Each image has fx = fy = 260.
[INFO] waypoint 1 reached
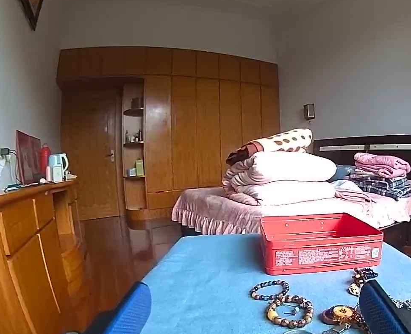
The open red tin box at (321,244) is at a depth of 1.4ft.
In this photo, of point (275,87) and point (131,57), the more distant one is point (275,87).
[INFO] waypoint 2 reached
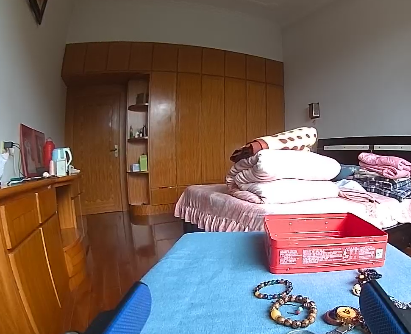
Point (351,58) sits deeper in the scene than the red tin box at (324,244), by 8.3ft.
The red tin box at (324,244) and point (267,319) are 0.7ft apart.
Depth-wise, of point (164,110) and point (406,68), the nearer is point (406,68).
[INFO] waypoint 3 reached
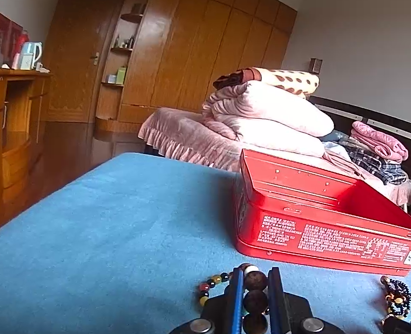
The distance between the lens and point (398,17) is 7.0ft.
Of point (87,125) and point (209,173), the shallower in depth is point (209,173).
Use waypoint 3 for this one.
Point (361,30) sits 8.6ft from the camera.
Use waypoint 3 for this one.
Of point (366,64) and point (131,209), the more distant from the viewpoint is point (366,64).
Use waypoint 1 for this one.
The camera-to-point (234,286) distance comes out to 1.4ft.
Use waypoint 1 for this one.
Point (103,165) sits 12.9ft from the camera.
